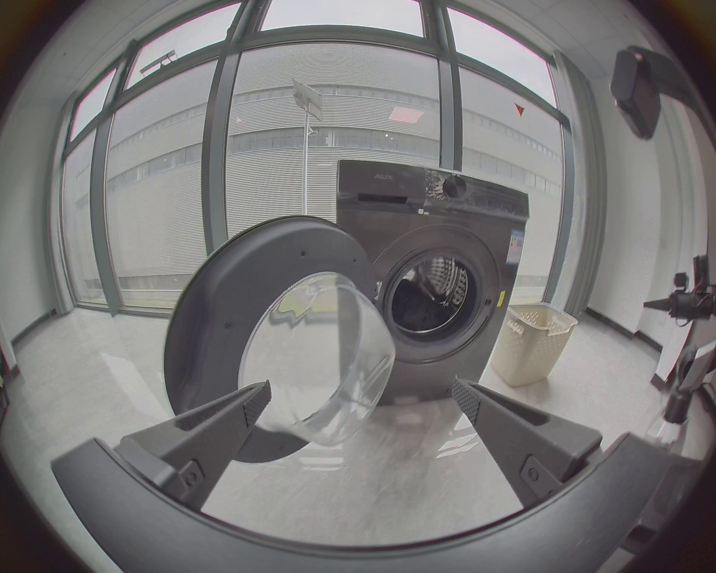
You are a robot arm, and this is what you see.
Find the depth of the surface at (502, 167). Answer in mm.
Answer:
1065 millimetres
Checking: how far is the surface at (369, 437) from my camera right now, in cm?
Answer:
57.1 centimetres
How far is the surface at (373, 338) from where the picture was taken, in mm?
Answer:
348 millimetres
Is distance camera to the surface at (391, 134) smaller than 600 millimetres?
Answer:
no
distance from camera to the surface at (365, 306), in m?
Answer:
0.342 metres
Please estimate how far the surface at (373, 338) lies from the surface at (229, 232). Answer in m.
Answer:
1.250 metres
